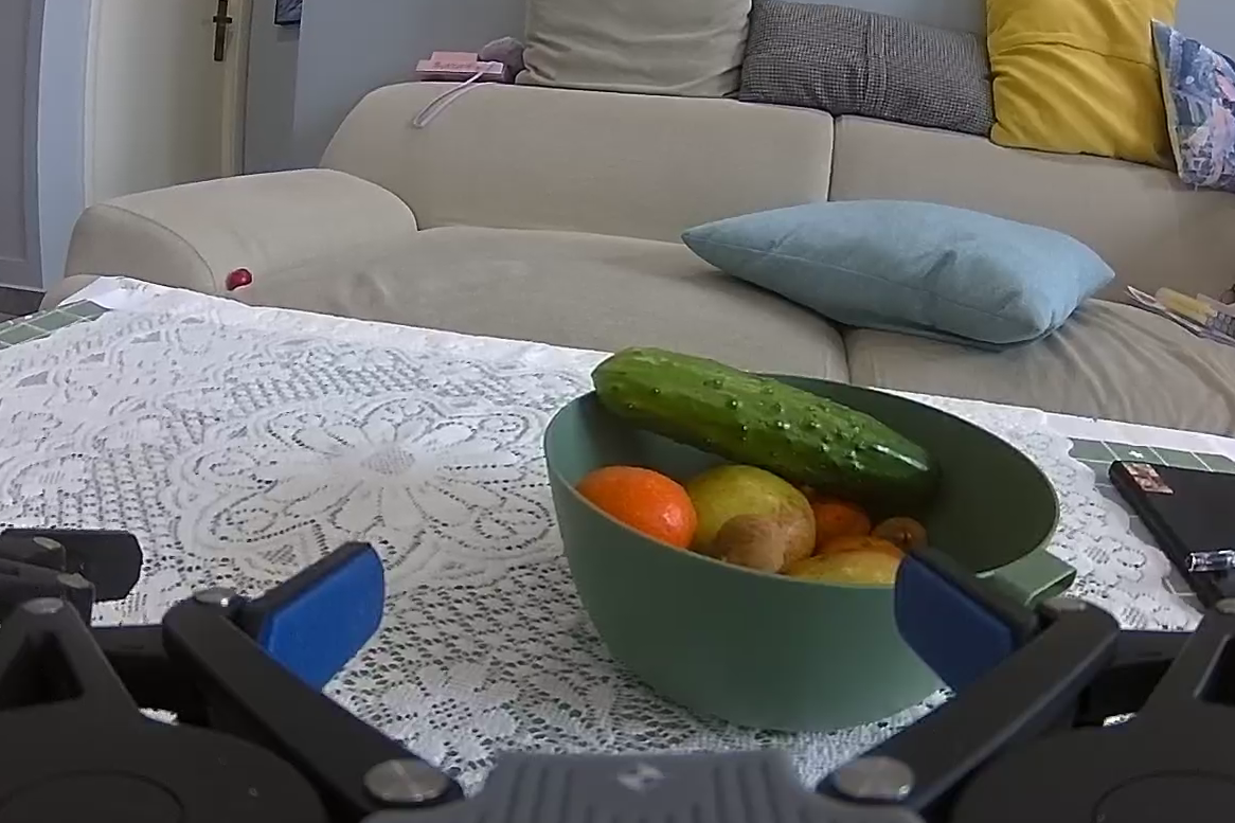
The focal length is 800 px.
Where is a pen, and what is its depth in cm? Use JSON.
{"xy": [1221, 559], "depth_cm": 34.1}
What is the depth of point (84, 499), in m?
0.348
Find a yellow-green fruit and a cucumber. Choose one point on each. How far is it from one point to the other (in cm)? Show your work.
Yellow-green fruit: pixel (727, 493), depth ~ 30.6 cm
Cucumber: pixel (756, 421), depth ~ 32.1 cm
Gap in the image plane ~ 3.0 cm
Depth gap = 32.1 - 30.6 = 1.5 cm
Distance = sqrt(gap in the image plane**2 + depth gap**2) = sqrt(3.0**2 + 1.5**2) = 3.4 cm
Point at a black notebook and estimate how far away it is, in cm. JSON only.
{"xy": [1192, 512], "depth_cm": 40.9}
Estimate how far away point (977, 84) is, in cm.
134.1
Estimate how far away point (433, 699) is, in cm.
25.7
